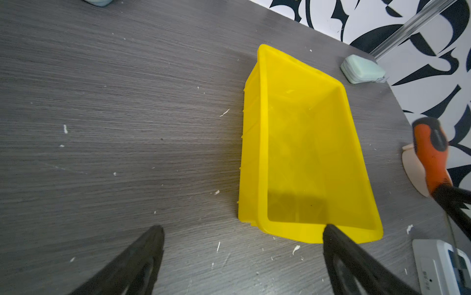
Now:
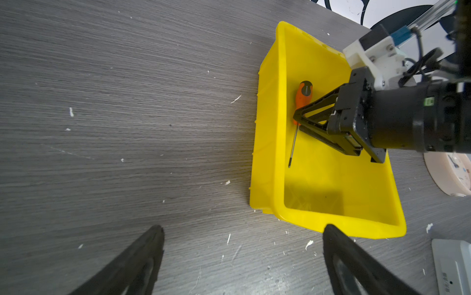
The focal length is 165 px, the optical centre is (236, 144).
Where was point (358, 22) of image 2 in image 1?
[338, 39]
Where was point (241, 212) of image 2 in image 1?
[230, 220]
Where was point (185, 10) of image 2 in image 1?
[176, 31]
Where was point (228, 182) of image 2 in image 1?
[217, 192]
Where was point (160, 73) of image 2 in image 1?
[152, 90]
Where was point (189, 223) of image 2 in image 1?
[180, 232]
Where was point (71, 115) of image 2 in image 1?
[65, 132]
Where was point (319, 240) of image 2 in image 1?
[305, 244]
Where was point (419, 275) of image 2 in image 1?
[402, 275]
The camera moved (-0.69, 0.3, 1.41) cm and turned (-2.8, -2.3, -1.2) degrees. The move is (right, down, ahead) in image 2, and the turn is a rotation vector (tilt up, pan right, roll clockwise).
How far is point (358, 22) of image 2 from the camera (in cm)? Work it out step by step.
In image 1: (338, 39)
Lens distortion: small, but non-square pixels can throw off triangulation
Depth by eye ≈ 55.6 cm
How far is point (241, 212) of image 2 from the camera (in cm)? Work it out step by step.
In image 1: (230, 220)
Lens distortion: small, but non-square pixels can throw off triangulation
Depth by eye ≈ 19.9 cm
